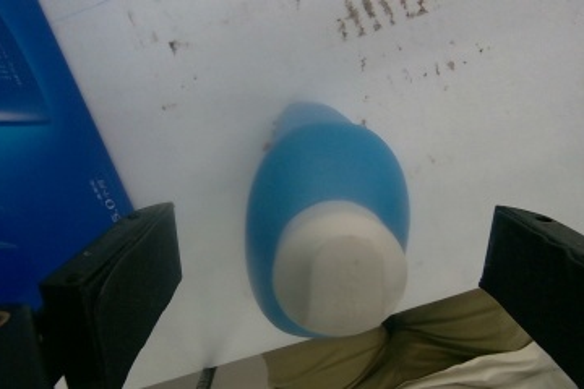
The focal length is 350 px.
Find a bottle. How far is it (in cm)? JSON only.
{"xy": [326, 226], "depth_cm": 8.1}
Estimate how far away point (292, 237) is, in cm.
8.5
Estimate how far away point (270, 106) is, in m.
0.255
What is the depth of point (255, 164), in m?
0.266
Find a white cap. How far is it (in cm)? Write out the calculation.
Location: (339, 263)
Edges: (340, 201), (340, 334)
Size in the image = 334 - 201 = 133 px
Real size ≈ 3.2 cm
Depth = focal length · real size / size in the image = 350 · 3.2 / 133 = 8.4 cm
